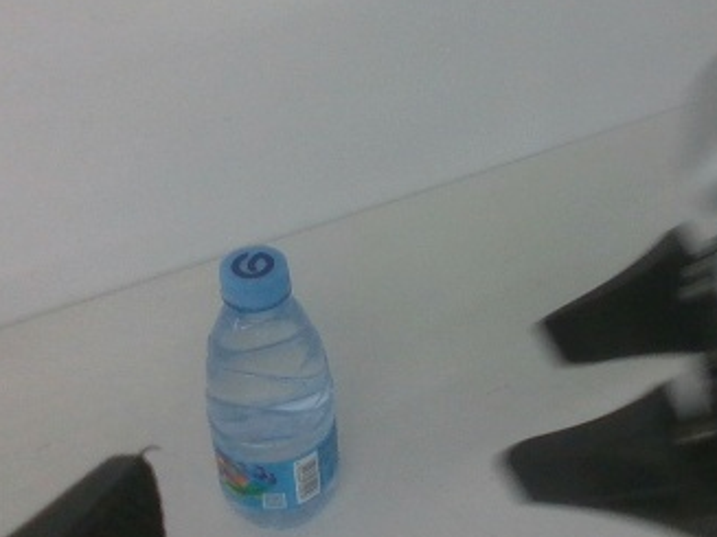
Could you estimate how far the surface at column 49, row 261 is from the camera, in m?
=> 0.669 metres
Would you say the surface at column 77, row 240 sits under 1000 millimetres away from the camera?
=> yes
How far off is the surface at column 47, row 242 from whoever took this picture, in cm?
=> 66.0 centimetres
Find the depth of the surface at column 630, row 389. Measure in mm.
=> 598 millimetres
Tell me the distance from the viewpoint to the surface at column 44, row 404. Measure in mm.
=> 626 millimetres
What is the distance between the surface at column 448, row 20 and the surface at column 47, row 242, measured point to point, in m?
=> 0.306 metres
